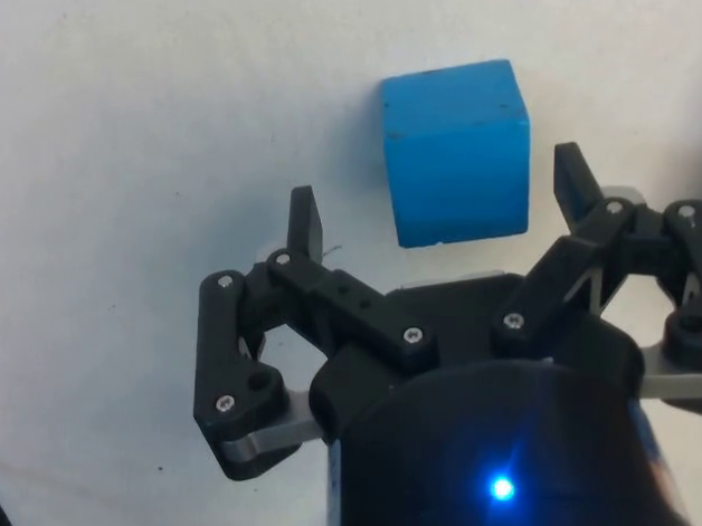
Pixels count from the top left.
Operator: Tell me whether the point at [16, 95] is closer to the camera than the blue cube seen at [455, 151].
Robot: No
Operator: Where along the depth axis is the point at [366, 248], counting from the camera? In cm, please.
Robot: 32.9 centimetres
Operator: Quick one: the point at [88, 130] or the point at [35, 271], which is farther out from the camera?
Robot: The point at [35, 271]
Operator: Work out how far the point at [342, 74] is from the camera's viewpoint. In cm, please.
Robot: 27.3 centimetres
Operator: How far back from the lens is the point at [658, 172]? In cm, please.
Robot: 29.8 centimetres
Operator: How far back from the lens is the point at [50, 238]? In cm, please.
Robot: 33.0 centimetres
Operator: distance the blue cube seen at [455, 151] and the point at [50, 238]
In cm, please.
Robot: 20.5 centimetres
